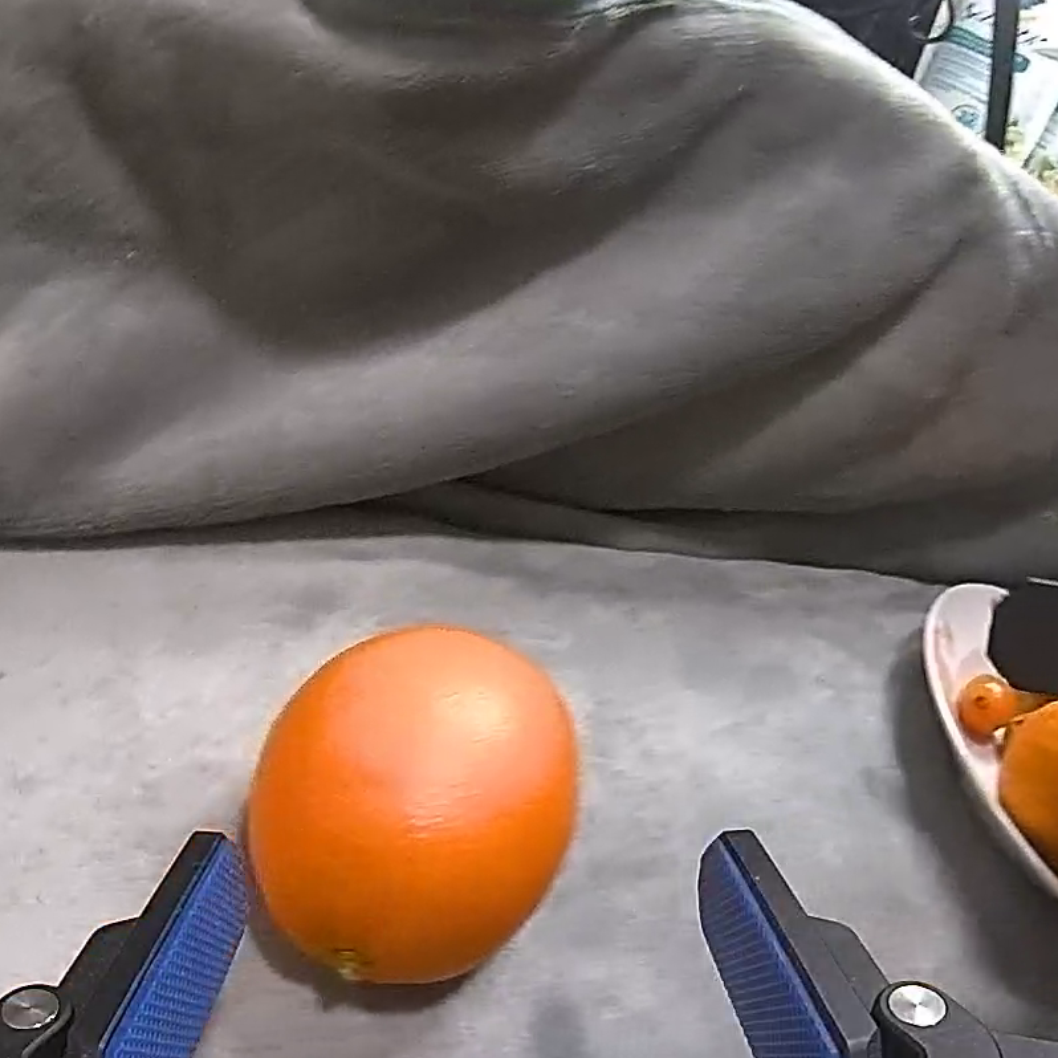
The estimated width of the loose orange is 0.060m.
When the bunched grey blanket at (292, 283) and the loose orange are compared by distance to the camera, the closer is the loose orange.
